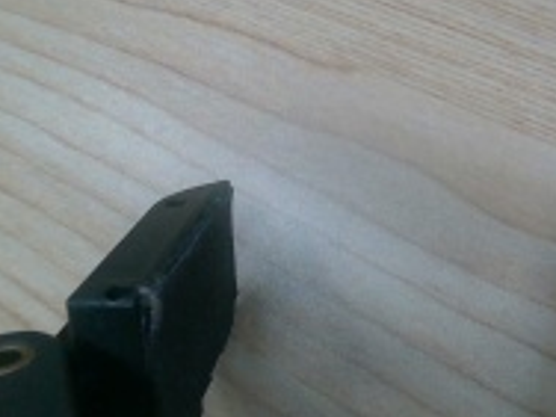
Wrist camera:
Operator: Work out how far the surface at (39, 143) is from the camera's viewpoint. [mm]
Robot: 132 mm
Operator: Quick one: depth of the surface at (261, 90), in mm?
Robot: 132 mm
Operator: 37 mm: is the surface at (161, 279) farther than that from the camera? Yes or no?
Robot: Yes
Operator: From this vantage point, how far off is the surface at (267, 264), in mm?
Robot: 115 mm
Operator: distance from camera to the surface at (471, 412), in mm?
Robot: 99 mm
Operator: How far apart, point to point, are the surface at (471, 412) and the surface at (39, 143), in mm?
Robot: 95 mm
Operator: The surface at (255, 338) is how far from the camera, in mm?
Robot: 109 mm
